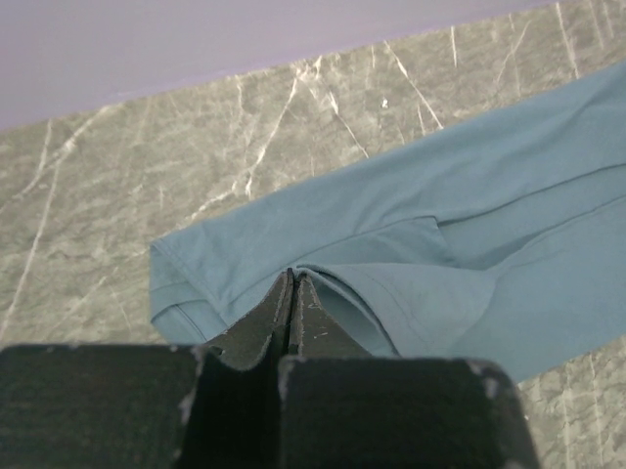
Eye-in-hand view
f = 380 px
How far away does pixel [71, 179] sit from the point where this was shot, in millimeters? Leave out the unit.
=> 422
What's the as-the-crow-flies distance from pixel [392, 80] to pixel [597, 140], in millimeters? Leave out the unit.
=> 243
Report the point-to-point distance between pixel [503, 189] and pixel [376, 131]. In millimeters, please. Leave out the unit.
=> 153
